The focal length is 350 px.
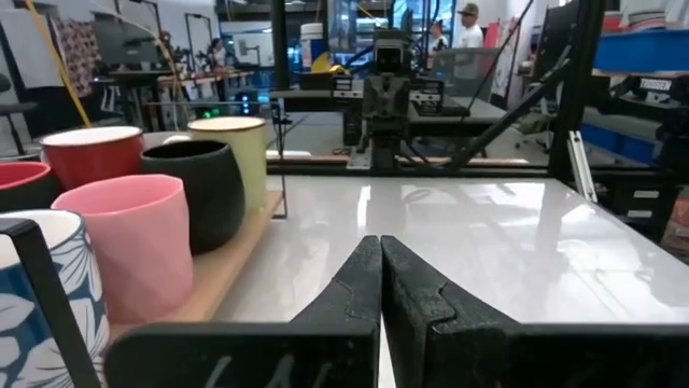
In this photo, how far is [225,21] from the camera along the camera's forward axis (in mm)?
4136

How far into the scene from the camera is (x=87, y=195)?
0.930 feet

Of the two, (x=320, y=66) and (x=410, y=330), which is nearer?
(x=410, y=330)

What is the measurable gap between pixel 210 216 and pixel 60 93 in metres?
4.918

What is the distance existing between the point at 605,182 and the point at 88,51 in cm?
445.7

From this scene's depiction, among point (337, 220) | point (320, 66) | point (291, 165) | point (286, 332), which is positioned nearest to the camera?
point (286, 332)

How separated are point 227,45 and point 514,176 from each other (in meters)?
4.291

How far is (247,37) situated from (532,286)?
4.582m

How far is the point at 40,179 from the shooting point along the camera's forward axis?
0.280 metres

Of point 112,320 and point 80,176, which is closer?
point 112,320

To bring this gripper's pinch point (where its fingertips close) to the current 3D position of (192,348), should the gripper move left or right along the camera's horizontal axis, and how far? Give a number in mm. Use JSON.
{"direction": "left", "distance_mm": 26}

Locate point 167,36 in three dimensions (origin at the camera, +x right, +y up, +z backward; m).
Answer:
(-1.977, 1.769, -3.796)

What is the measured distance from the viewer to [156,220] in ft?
0.846

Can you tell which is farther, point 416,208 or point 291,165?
point 291,165

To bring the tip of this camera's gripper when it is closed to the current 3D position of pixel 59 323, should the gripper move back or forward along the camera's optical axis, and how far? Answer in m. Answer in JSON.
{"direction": "forward", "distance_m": 0.042}

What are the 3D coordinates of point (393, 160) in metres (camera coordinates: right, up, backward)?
(0.101, 0.081, -0.760)

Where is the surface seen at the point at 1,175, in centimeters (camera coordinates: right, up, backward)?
(-29.8, 1.9, -29.8)

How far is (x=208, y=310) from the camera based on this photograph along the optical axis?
0.294 meters

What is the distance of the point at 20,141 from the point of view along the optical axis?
352.0cm

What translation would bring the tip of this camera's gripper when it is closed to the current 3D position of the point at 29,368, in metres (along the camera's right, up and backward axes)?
(-0.172, -0.068, -0.067)

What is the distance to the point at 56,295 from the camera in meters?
0.148

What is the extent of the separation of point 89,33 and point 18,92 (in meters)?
0.982

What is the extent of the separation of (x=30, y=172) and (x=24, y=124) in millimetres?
4502

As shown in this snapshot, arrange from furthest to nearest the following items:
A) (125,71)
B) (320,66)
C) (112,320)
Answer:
(125,71)
(320,66)
(112,320)

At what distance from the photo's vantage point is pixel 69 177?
1.166 feet

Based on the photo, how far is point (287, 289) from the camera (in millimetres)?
392

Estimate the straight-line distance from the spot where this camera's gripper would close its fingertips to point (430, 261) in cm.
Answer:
35.1
